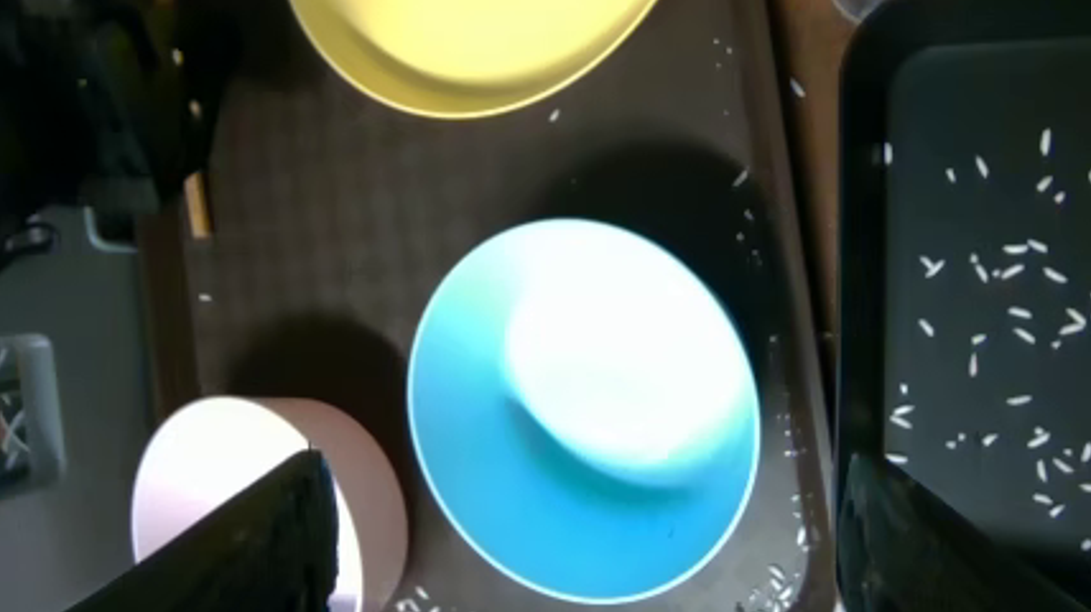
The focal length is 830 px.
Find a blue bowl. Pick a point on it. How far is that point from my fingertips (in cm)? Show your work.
Where the fingertips would meet: pixel (577, 525), depth ≈ 9.5 cm
Blue bowl: pixel (590, 452), depth ≈ 29.9 cm
Forward = object depth − fingertip depth = 29.9 − 9.5 = 20.4 cm
Right of the fingertips ≈ 0.4 cm
Down from the fingertips ≈ 4.9 cm
Distance = √(forward² + right² + down²) = √(20.4² + 0.4² + 4.9²) = 21.0 cm
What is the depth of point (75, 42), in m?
0.257
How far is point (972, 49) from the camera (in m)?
0.249
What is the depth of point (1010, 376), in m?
0.248
